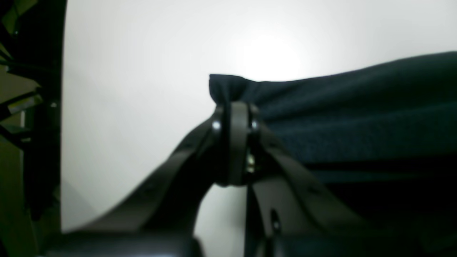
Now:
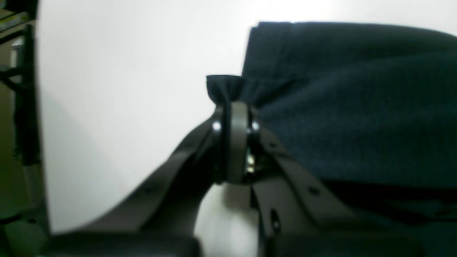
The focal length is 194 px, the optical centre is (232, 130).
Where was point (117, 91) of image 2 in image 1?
[128, 179]
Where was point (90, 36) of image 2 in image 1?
[107, 134]
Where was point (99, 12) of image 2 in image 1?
[113, 115]
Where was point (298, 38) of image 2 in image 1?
hidden
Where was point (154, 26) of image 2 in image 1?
[156, 129]
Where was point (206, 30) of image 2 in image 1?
hidden
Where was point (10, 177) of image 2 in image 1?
[17, 227]
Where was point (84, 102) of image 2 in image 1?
[100, 187]
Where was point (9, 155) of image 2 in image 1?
[17, 205]
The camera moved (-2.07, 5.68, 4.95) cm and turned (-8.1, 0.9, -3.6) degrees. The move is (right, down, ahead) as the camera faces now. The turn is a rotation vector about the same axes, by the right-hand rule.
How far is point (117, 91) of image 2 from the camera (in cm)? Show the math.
Match in image 1: (128, 179)
Lens distortion: small
With the camera's turn undone = (128, 179) rotated by (8.1, -0.9, 3.6) degrees = (124, 144)
Shift in y = 144 - 91 = 53 px
Pixels from centre = 144 - 130 = 14 px
Depth = (focal length * move down - pixels from centre * move ahead) / shift = (194 * 5.68 - 14 * 4.95) / 53 = (1101.92 - 69.3) / 53 = 1032.62 / 53 = 19.5 cm
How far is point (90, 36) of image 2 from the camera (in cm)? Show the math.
Match in image 1: (107, 134)
Lens distortion: small
With the camera's turn undone = (107, 134) rotated by (8.1, -0.9, 3.6) degrees = (102, 98)
Shift in y = 98 - 36 = 62 px
Pixels from centre = 98 - 130 = -32 px
Depth = (focal length * move down - pixels from centre * move ahead) / shift = (194 * 5.68 - (-32) * 4.95) / 62 = (1101.92 - (-158.4)) / 62 = 1260.32 / 62 = 20.3 cm
